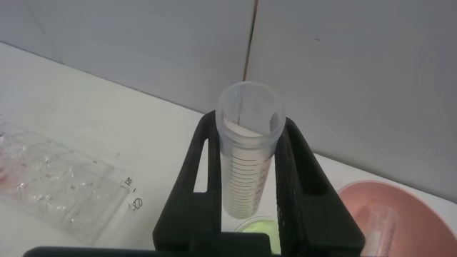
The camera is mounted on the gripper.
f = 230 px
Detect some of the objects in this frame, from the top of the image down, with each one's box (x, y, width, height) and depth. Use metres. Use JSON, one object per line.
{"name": "clear plastic tray", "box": [0, 121, 129, 122], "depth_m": 0.322}
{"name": "pink bowl", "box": [338, 181, 119, 76], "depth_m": 0.283}

